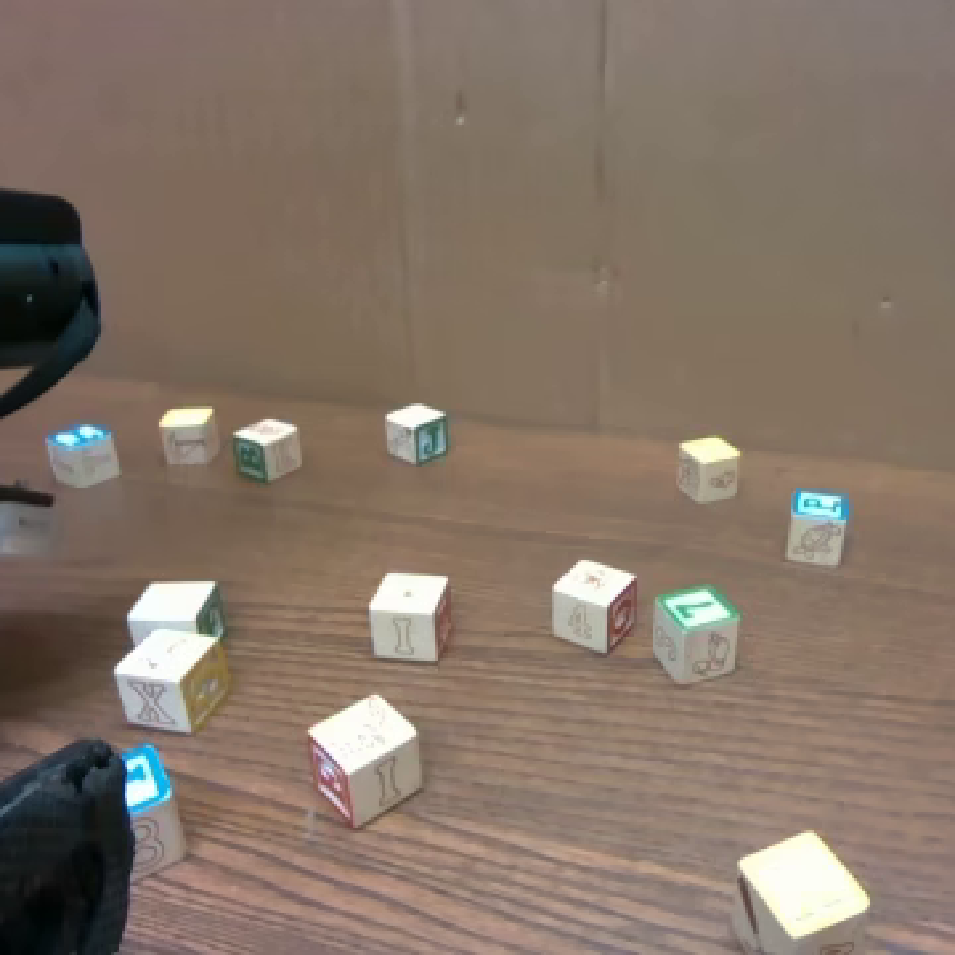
### Along the gripper's axis, how far is the pale yellow cube at (797, 905) ahead of the jaws? I need it in inches. Round it.
4

### Along the gripper's axis, how far is the white cube at (367, 765) ahead of the jaws? I need it in inches. Round it.
6

### In the image from the wrist camera, what shift lines the gripper up on the pale yellow cube at (797, 905)? I need it in inches. Round it. Count left and down as positive.
[-2, 6]

### Right or left: which way to slide the gripper toward the white cube at (367, 765)?
left

